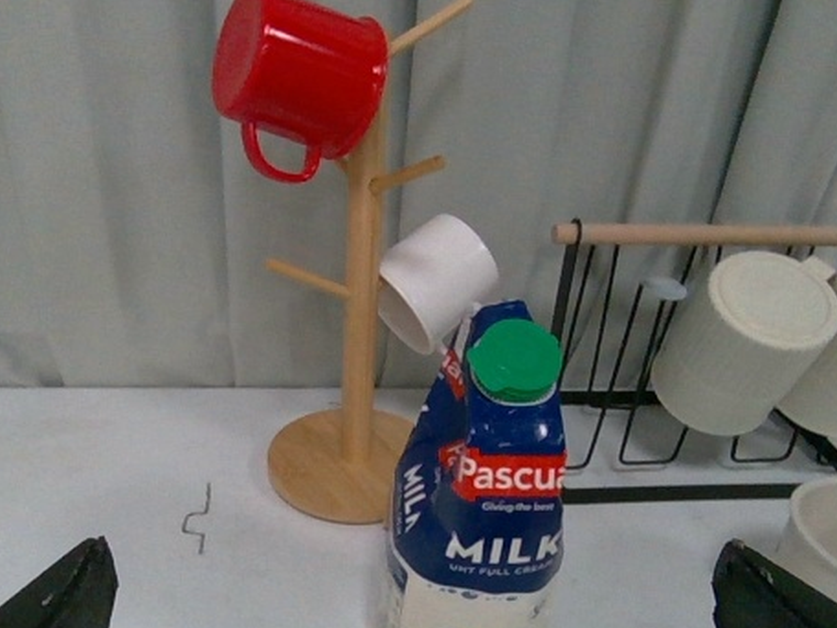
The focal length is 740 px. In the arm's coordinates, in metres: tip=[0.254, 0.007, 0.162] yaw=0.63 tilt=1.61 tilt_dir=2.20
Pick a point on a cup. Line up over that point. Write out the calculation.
Cup: at (437, 270)
Spot straight below the gripper: below the image
Offset right in the image ≈ 0.061 m
Offset up in the image ≈ 0.363 m
Image right, in the arm's axes = (cos(yaw), sin(yaw)) = (cos(0.63), sin(0.63)) = (0.808, 0.589)
Image up, in the arm's axes = (-sin(yaw), cos(yaw)) = (-0.589, 0.808)
Move = offset right × image right + offset up × image up = 0.061 × (0.808, 0.589) + 0.363 × (-0.589, 0.808) = (-0.165, 0.329) m
New position = tip + move = (0.254, 0.007) + (-0.165, 0.329) = (0.089, 0.336) m
Length of the move = √((-0.165)² + 0.329²) = 0.368 m
Lined up to begin with (within 0.02 m)? 0.368 ≥ 0.02, so no
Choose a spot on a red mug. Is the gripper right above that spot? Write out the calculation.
Red mug: at (300, 68)
Spot straight below the gripper: below the image
Offset right in the image ≈ -0.026 m
Offset up in the image ≈ 0.304 m
Image right, in the arm's axes = (cos(yaw), sin(yaw)) = (cos(0.63), sin(0.63)) = (0.808, 0.589)
Image up, in the arm's axes = (-sin(yaw), cos(yaw)) = (-0.589, 0.808)
Move = offset right × image right + offset up × image up = -0.026 × (0.808, 0.589) + 0.304 × (-0.589, 0.808) = (-0.200, 0.230) m
New position = tip + move = (0.254, 0.007) + (-0.200, 0.230) = (0.054, 0.237) m
Length of the move = √((-0.200)² + 0.230²) = 0.305 m
Lined up (within 0.02 m)? 0.305 ≥ 0.02, so no
